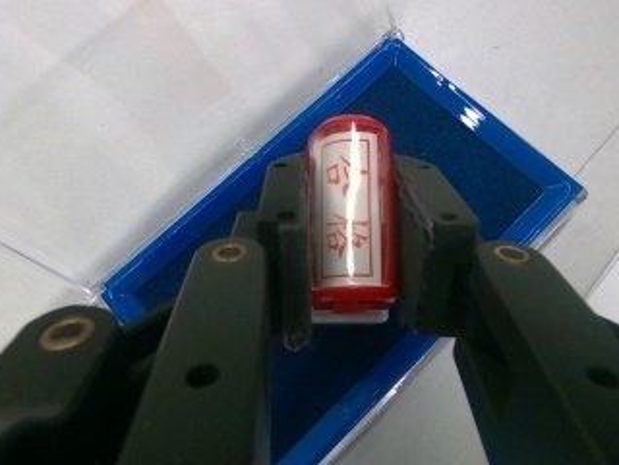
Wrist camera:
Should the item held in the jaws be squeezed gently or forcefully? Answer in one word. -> Gently
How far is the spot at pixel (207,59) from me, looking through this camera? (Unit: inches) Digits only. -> 6.7
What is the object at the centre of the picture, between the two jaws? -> A small red self-inking stamp
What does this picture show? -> A dark gripper holds a small red cylinder with a white label over an open blue case that has a clear lid.
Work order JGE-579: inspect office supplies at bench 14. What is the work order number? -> The work order number is JGE-579.
